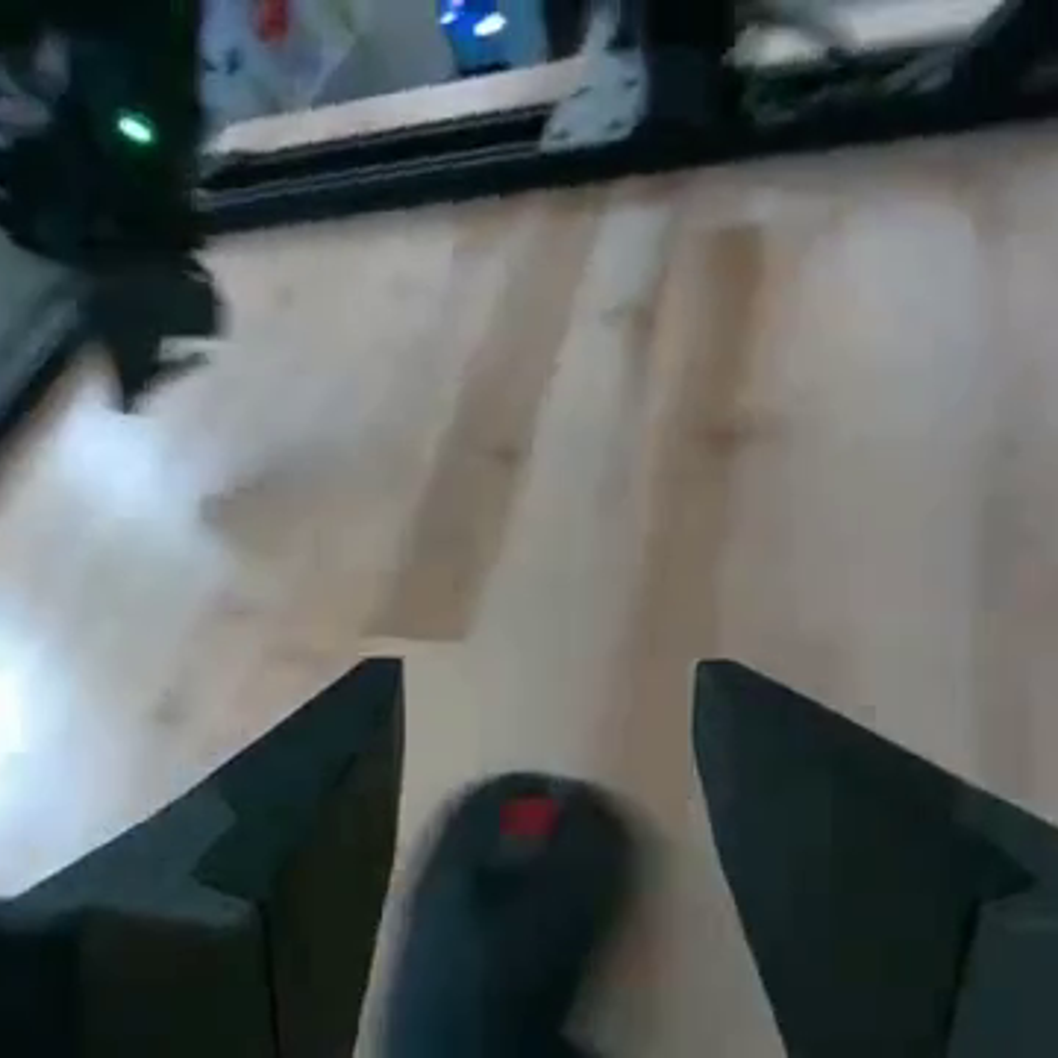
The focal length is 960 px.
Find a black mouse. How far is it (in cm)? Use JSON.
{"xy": [527, 868], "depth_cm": 25.2}
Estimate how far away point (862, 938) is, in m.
0.071
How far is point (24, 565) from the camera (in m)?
0.464
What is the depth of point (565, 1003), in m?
0.234
